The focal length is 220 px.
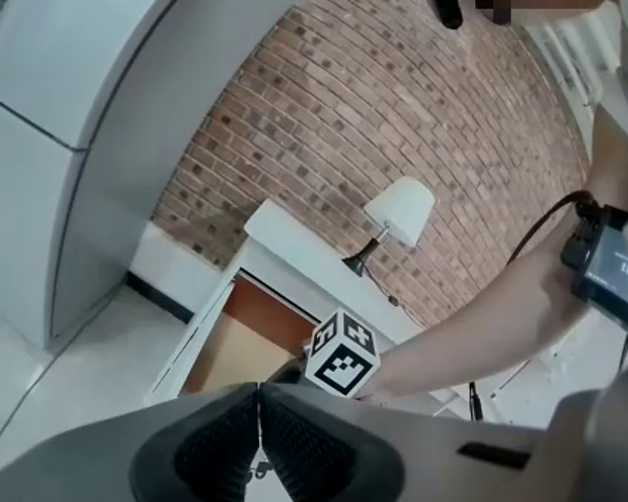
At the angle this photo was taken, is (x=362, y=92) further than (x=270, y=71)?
Yes

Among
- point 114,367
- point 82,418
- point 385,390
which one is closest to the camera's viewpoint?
point 385,390

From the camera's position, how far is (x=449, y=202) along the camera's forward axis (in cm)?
106.1

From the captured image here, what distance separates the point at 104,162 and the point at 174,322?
0.856 meters

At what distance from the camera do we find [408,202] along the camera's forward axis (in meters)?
0.733

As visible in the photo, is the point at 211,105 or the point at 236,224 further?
the point at 236,224

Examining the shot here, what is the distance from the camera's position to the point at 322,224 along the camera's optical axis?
99.5cm

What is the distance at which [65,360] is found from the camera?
0.400m

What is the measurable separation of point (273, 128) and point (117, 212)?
0.654 m

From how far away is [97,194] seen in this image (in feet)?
1.230

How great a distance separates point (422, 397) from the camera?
72.7 cm

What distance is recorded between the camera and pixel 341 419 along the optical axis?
64 mm

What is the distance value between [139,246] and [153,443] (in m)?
1.104

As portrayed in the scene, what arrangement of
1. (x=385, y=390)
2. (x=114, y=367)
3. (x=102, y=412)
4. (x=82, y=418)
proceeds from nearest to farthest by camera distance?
(x=385, y=390)
(x=82, y=418)
(x=102, y=412)
(x=114, y=367)

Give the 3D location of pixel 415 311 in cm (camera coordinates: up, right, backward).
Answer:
(-32.6, 57.6, -123.1)

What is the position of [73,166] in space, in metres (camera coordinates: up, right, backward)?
(0.177, -0.428, -0.255)

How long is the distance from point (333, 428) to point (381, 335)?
0.422 m

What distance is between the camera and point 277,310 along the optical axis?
0.489m

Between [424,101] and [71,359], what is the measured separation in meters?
1.729

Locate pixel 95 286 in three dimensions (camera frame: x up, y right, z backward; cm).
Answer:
(-12.0, -80.5, -57.7)

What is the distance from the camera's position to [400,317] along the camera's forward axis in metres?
0.792

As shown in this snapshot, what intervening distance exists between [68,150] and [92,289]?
0.609 m

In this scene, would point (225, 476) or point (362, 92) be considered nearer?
point (225, 476)
